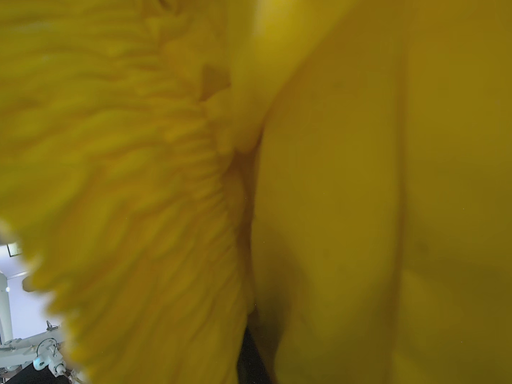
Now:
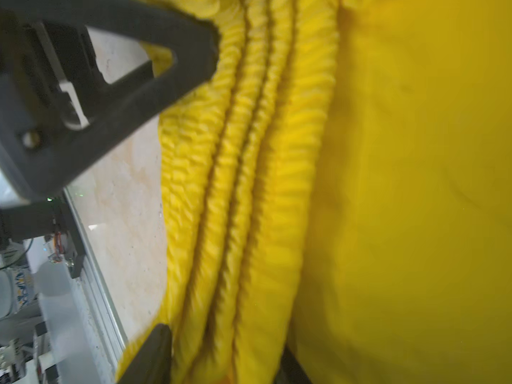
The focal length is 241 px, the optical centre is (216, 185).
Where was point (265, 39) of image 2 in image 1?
moved
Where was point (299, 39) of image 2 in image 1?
moved
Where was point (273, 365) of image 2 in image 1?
moved
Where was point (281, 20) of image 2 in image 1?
moved
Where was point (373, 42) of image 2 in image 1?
moved
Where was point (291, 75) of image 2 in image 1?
moved
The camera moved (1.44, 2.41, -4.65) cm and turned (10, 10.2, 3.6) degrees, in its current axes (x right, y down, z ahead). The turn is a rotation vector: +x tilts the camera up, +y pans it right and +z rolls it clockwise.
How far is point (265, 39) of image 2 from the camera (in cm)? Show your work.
Same point in image 1: it moved, so can't triangulate
Depth ~ 7.4 cm
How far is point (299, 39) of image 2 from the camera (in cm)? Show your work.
Same point in image 1: it moved, so can't triangulate
Depth ~ 7.1 cm
